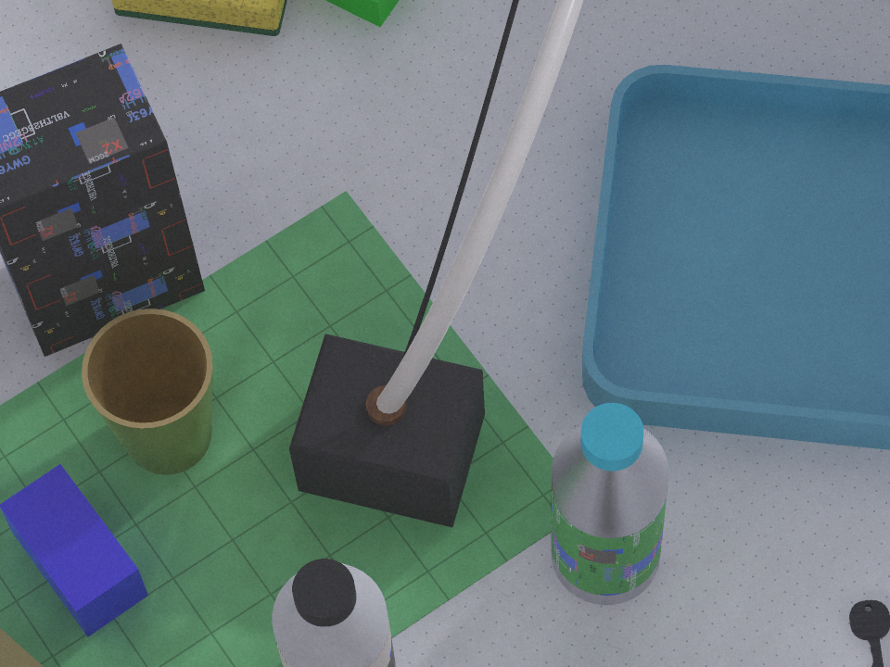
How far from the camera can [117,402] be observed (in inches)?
57.85

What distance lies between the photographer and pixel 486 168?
5.121 ft

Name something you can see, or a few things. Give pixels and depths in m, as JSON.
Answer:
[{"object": "box", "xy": [89, 201], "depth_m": 1.395}, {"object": "bottle", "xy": [608, 506], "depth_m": 1.334}]

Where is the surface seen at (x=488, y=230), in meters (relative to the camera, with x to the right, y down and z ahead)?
(0.021, -0.051, 1.365)

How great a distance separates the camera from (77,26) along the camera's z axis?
5.282ft

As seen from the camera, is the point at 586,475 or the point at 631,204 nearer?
the point at 586,475

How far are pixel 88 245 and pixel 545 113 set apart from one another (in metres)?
0.293

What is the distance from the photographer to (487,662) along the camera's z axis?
1.436 m

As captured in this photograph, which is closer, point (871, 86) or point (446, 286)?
point (446, 286)

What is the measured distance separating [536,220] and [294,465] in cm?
21.2

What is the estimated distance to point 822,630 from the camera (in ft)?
4.715

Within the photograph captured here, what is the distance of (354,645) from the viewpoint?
1.331 meters

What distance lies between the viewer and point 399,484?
1.428 meters

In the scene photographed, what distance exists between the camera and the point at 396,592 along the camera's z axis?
1.452 meters

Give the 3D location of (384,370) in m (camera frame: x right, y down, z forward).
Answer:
(-0.032, 0.019, 1.438)

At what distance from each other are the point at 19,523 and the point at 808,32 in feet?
1.756

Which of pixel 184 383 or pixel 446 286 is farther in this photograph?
pixel 184 383

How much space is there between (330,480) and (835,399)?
10.93 inches
